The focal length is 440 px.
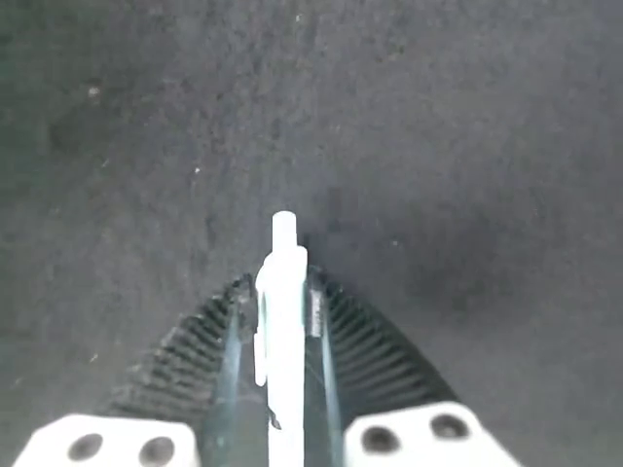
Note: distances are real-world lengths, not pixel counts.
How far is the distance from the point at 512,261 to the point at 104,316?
5.07 inches

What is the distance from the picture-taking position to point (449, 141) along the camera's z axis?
0.116m

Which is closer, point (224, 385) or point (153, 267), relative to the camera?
point (224, 385)

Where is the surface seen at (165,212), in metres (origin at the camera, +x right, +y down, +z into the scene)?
(-0.040, -0.004, 0.128)

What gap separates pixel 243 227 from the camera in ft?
0.423

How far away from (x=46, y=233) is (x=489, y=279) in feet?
0.437

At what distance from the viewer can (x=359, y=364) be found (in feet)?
0.308

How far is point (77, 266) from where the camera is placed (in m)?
0.137

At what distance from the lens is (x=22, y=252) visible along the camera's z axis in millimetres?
135

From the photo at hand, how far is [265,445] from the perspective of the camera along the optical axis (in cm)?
17.1

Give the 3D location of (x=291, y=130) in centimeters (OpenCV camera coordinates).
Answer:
(-0.4, -2.5, 11.6)

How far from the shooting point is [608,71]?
4.19 inches

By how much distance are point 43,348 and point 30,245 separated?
41 mm

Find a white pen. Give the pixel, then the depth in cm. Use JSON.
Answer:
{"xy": [284, 322], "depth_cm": 12.7}

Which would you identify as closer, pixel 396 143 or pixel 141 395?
pixel 141 395

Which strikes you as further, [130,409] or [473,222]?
[473,222]

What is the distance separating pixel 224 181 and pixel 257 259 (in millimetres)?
26

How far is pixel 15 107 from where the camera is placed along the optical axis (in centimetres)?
11.6
